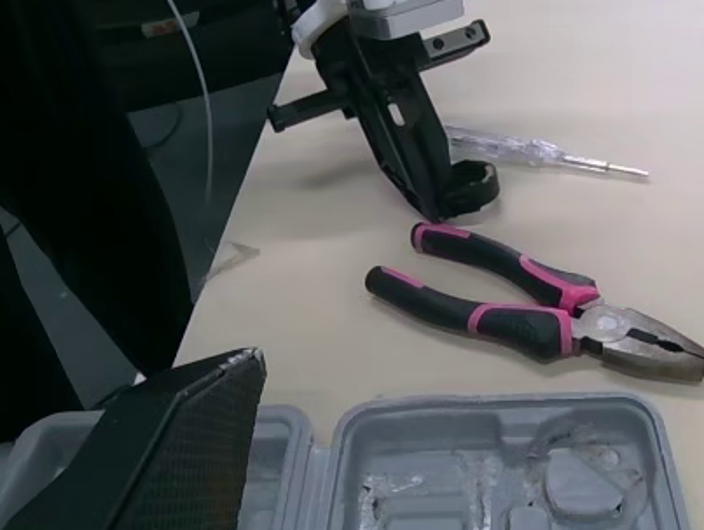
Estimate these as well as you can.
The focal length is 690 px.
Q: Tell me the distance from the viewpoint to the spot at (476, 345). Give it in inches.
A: about 11.7 in
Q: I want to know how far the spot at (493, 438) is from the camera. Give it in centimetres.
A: about 25.2 cm
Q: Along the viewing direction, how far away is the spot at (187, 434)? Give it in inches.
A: about 2.9 in
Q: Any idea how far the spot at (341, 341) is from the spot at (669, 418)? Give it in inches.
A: about 5.7 in
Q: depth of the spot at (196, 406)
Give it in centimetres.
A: about 7.8 cm
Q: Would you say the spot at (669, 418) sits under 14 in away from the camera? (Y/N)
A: Y
